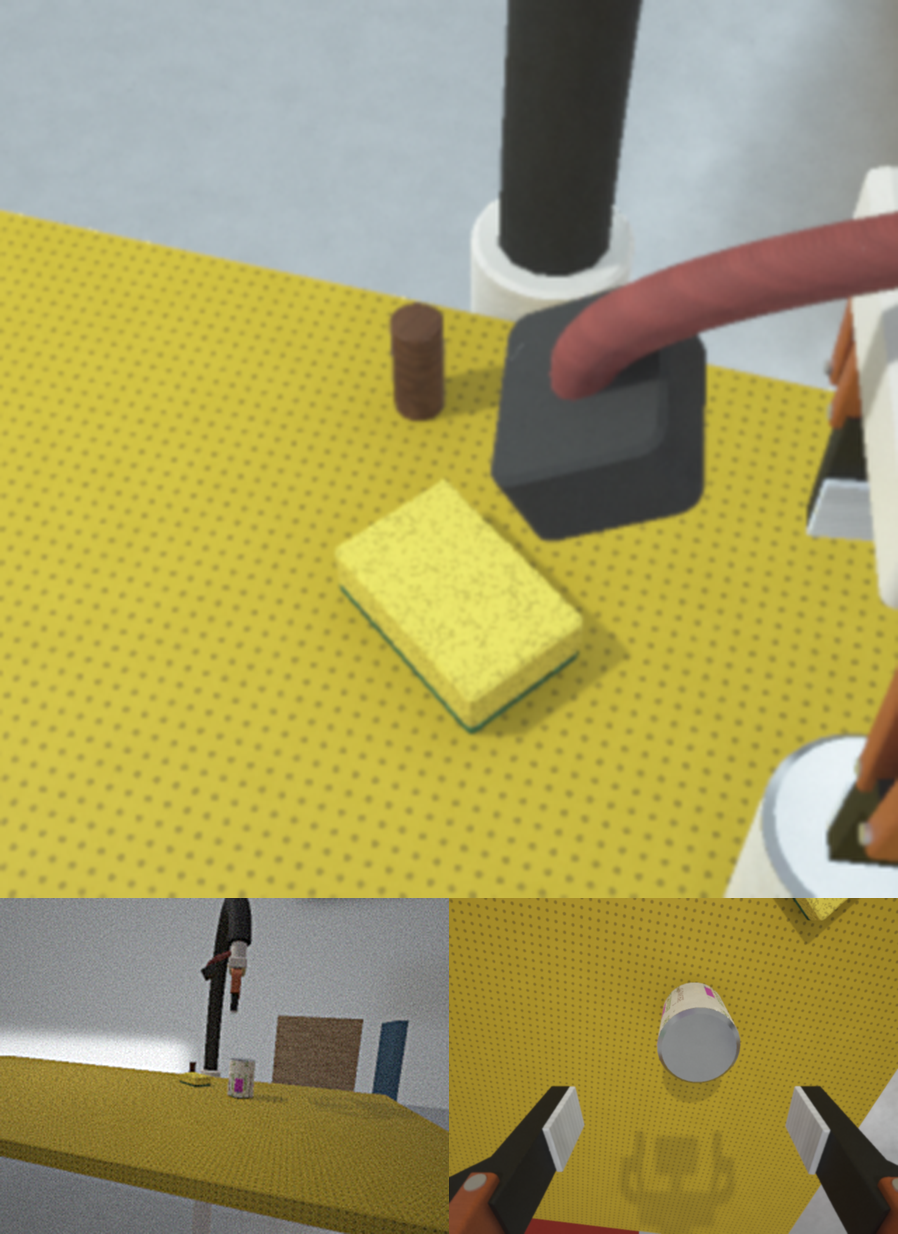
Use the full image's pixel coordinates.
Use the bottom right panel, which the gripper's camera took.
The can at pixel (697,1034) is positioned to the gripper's right.
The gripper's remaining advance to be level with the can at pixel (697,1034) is 127 mm.
